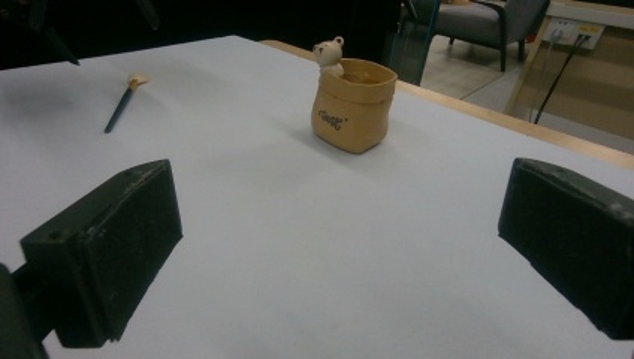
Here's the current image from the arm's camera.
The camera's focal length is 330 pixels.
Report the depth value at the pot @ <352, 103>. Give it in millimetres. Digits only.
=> 314
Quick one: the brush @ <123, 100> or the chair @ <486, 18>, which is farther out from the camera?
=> chair
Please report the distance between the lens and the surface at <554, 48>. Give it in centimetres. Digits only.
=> 127.6
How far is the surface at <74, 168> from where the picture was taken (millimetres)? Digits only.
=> 299
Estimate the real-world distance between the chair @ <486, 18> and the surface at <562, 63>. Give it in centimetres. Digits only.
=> 184.1
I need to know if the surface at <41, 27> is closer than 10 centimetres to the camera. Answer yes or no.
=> No
